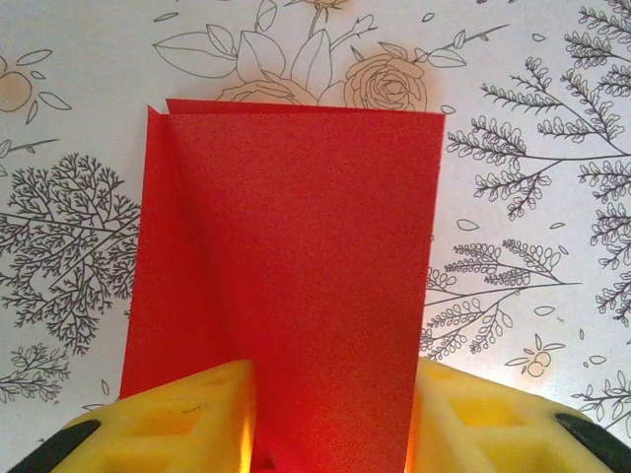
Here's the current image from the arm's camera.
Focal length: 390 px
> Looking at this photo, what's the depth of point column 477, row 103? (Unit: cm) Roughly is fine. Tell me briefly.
From where the picture was taken, point column 477, row 103 is about 12 centimetres away.
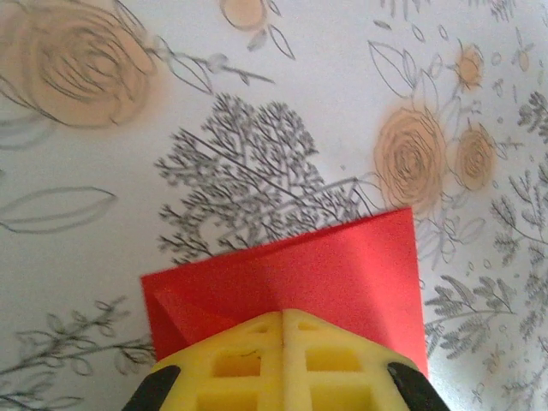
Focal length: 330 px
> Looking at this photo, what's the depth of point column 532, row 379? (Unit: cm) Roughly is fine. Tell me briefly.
From where the picture was taken, point column 532, row 379 is about 18 centimetres away.
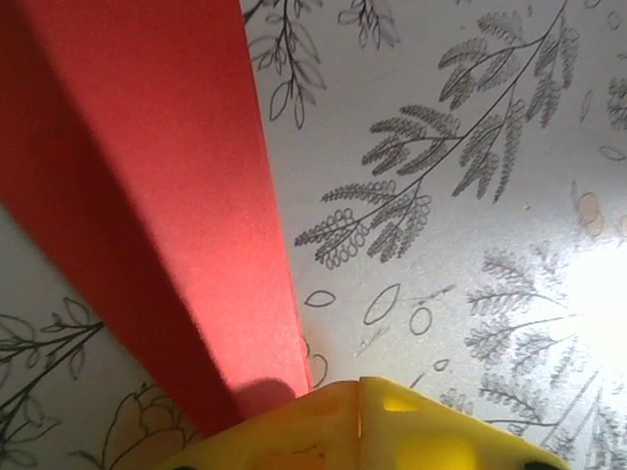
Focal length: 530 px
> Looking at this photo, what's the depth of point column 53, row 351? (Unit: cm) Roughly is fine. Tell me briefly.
From where the picture was taken, point column 53, row 351 is about 8 centimetres away.
